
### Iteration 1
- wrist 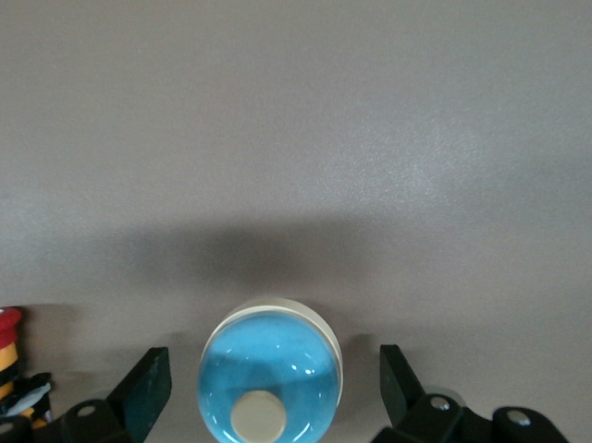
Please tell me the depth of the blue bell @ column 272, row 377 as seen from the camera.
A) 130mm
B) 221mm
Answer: A) 130mm
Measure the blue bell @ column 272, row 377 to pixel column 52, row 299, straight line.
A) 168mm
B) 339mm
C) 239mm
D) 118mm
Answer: D) 118mm
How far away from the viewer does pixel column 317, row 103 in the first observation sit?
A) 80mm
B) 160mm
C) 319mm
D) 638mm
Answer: B) 160mm
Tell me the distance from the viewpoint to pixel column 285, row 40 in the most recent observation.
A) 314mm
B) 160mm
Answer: B) 160mm

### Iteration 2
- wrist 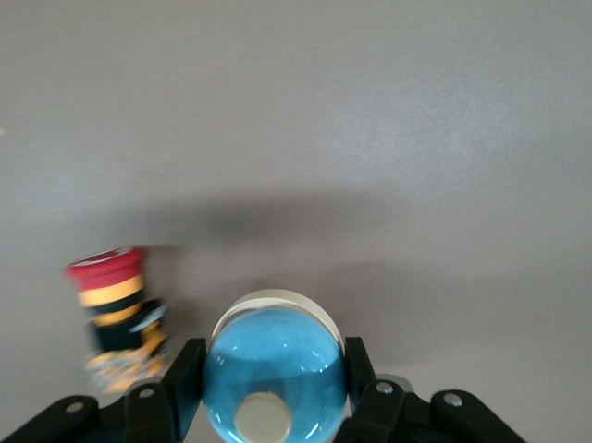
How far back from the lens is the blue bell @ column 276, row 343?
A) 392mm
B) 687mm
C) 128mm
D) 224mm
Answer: C) 128mm

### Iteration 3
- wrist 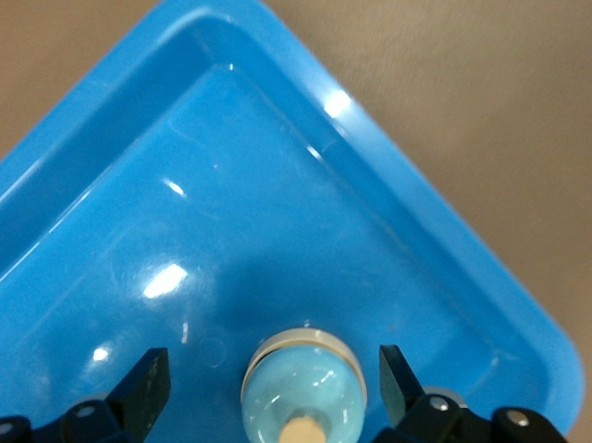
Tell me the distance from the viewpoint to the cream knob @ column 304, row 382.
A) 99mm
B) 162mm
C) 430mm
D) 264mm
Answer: B) 162mm
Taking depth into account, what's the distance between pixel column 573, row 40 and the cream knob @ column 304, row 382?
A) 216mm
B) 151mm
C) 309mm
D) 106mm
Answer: A) 216mm
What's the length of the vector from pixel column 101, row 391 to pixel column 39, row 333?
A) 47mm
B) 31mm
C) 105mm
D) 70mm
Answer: A) 47mm
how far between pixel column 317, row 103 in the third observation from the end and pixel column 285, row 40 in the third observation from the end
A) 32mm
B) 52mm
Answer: A) 32mm

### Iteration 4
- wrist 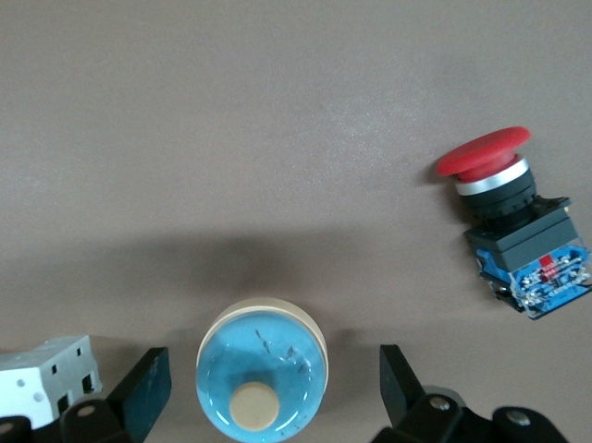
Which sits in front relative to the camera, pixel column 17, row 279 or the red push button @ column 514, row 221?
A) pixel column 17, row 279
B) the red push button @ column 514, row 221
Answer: B) the red push button @ column 514, row 221
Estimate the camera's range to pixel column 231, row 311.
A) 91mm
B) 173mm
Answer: B) 173mm

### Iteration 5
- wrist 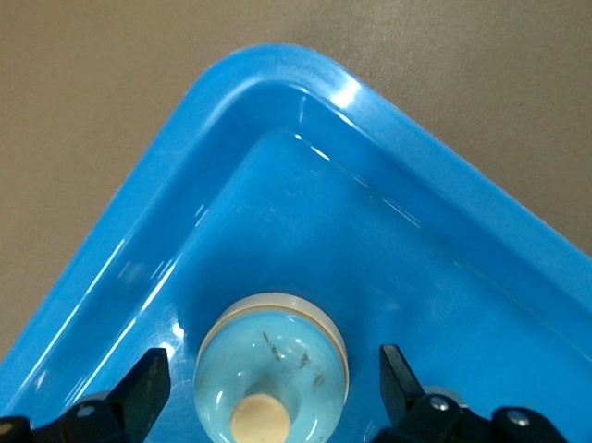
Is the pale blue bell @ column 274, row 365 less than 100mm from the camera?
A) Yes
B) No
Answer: B) No
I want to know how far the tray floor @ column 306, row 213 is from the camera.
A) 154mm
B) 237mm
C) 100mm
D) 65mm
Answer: A) 154mm
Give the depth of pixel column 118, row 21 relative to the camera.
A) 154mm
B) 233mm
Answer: A) 154mm
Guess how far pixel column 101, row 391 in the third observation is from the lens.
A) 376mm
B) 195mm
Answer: B) 195mm
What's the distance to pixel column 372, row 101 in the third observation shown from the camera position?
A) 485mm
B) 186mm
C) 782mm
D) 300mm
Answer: B) 186mm
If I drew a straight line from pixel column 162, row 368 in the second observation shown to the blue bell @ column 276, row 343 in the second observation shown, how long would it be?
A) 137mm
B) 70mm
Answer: A) 137mm
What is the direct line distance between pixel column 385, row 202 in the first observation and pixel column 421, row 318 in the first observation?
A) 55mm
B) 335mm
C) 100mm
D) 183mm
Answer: A) 55mm
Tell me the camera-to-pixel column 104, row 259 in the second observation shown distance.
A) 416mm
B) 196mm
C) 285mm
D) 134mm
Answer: B) 196mm
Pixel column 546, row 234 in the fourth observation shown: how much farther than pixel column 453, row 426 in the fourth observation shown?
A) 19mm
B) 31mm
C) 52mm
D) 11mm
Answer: C) 52mm
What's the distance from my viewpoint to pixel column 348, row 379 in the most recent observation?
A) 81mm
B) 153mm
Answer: B) 153mm
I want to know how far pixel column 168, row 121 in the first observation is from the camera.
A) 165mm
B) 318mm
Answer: A) 165mm
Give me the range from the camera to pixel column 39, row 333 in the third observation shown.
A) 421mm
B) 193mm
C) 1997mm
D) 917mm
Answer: B) 193mm
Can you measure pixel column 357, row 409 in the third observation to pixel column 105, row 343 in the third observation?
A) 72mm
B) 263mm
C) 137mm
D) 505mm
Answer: C) 137mm
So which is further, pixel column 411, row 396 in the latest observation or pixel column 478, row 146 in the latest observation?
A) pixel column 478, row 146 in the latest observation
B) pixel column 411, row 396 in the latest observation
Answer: A) pixel column 478, row 146 in the latest observation
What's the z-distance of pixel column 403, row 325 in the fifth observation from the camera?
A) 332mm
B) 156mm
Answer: B) 156mm
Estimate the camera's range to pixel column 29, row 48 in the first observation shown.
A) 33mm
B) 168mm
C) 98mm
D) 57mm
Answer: B) 168mm
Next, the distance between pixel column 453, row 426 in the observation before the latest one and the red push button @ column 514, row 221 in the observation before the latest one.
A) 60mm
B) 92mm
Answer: B) 92mm
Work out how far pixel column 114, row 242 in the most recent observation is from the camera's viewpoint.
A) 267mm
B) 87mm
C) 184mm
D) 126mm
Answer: D) 126mm
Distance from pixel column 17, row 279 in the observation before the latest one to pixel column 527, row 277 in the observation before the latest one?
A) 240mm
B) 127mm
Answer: A) 240mm
